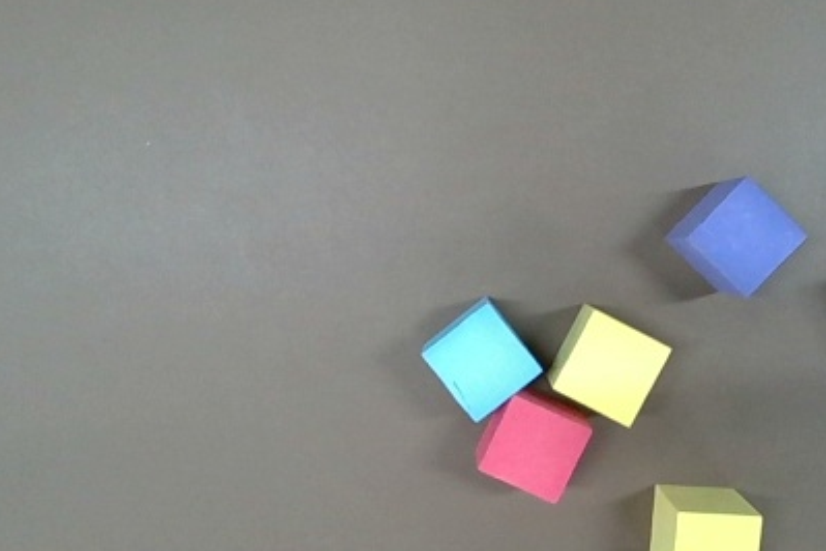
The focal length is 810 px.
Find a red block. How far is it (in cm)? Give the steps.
Location: (533, 440)
Endpoints: (489, 421), (576, 465)
Size in pixels = sqrt((576 - 489)^2 + (465 - 421)^2) = 97 px
Physical size ≈ 6.8 cm
Depth = focal length * physical size / size in pixels = 810 * 6.8 / 97 = 56.8 cm
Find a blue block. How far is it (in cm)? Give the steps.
Location: (479, 355)
Endpoints: (452, 324), (510, 397)
Size in pixels = sqrt((510 - 452)^2 + (397 - 324)^2) = 93 px
Physical size ≈ 6.5 cm
Depth = focal length * physical size / size in pixels = 810 * 6.5 / 93 = 56.6 cm
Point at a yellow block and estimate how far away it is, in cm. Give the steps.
Location: (607, 365)
Endpoints: (563, 344), (650, 387)
Size in pixels = sqrt((650 - 563)^2 + (387 - 344)^2) = 97 px
Physical size ≈ 6.7 cm
Depth = focal length * physical size / size in pixels = 810 * 6.7 / 97 = 55.9 cm
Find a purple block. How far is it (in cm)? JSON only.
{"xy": [735, 237], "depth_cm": 54.8}
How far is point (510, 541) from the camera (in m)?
0.63
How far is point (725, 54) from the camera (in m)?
0.59
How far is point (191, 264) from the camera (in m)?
0.61
